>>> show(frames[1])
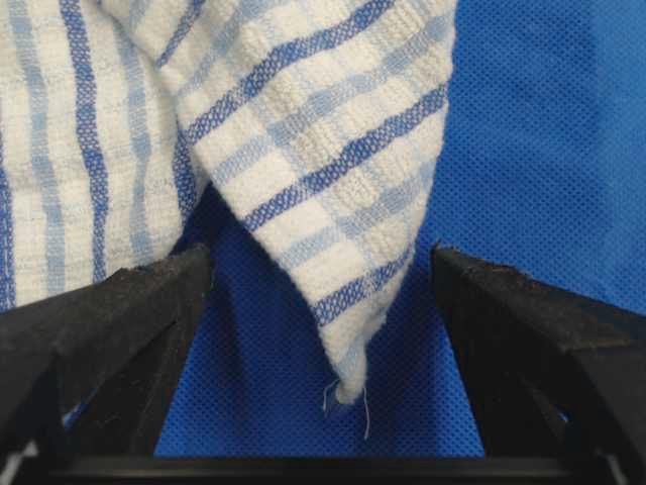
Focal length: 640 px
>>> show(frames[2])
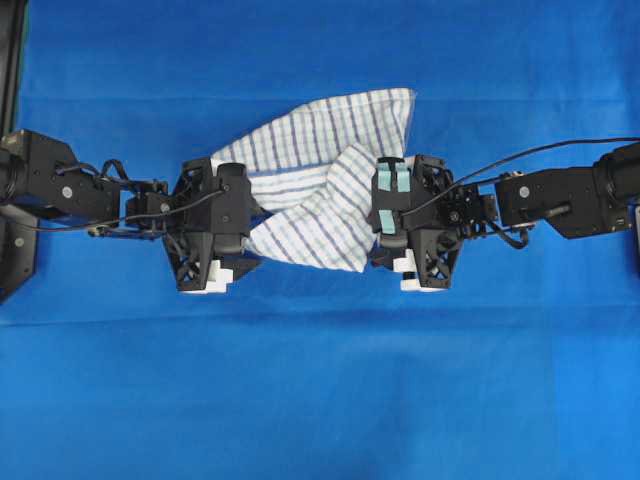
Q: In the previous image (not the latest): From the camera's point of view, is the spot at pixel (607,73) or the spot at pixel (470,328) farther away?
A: Of the two, the spot at pixel (470,328) and the spot at pixel (607,73), the farther is the spot at pixel (607,73).
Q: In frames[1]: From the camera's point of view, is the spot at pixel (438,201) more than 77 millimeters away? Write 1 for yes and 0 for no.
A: 1
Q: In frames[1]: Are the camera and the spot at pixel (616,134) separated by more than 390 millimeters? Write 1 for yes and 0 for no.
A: 0
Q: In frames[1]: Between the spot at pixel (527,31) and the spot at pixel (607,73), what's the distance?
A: From the spot at pixel (527,31) to the spot at pixel (607,73) it is 24 millimeters.
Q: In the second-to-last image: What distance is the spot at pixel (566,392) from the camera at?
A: From the lens, the spot at pixel (566,392) is about 90 millimeters away.
